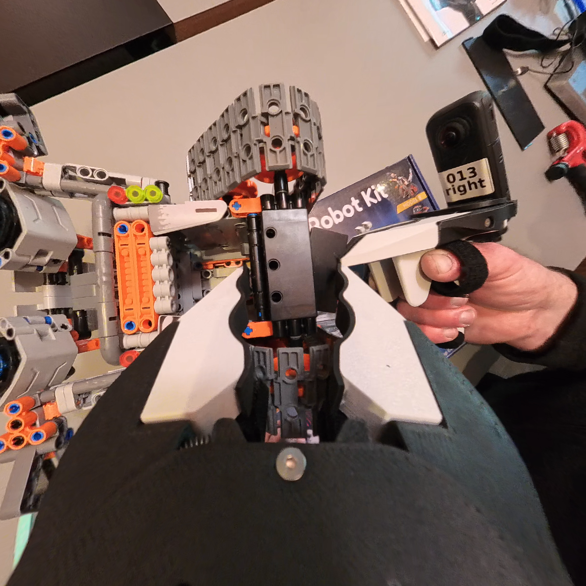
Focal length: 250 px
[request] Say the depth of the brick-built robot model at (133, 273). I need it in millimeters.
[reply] 125 mm
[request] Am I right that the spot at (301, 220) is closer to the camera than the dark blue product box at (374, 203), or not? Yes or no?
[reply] yes
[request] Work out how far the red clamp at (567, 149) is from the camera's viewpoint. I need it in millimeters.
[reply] 417 mm
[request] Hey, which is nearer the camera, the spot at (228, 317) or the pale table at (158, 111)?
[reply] the spot at (228, 317)
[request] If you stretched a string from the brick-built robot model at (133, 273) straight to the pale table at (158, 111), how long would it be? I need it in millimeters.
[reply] 252 mm
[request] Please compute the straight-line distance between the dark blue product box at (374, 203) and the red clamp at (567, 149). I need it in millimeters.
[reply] 432 mm
